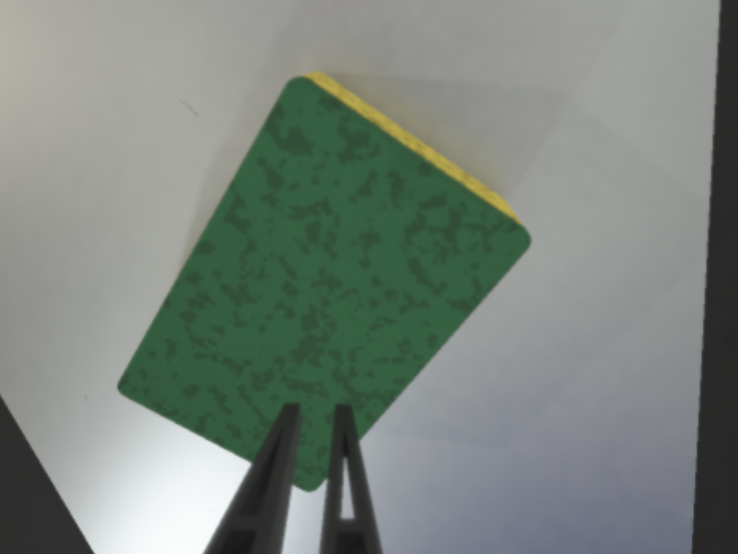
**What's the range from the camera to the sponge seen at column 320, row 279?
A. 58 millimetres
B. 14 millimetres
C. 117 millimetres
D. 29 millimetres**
C.

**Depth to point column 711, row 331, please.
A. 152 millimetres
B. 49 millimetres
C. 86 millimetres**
A.

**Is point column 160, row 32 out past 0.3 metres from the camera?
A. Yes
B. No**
B.

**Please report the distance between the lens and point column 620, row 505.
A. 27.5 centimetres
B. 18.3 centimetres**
B.

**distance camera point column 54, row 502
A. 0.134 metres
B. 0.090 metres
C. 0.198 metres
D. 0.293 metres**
C.

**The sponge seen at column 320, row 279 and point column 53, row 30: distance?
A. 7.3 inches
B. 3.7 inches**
B.

